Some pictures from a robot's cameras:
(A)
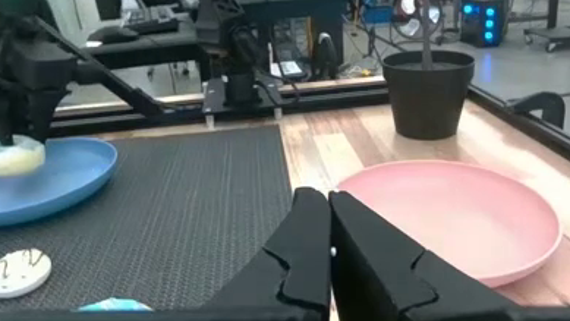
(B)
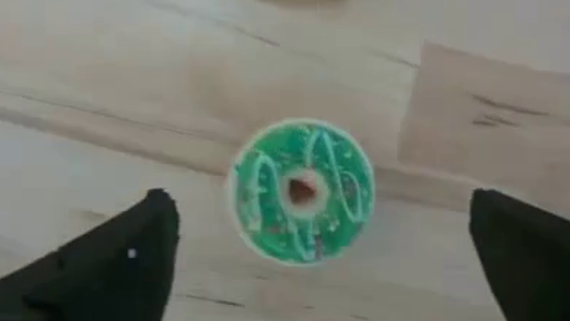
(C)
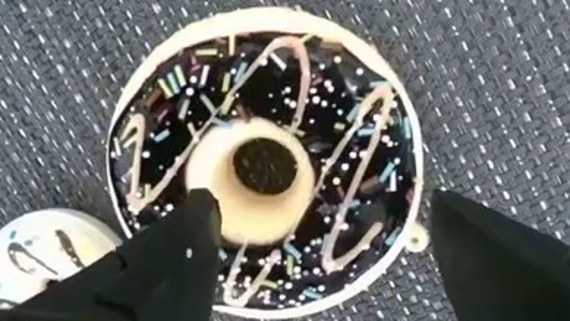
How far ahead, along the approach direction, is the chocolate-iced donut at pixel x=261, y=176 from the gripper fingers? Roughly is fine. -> about 1 centimetre
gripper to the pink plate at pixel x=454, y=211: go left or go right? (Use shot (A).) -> right
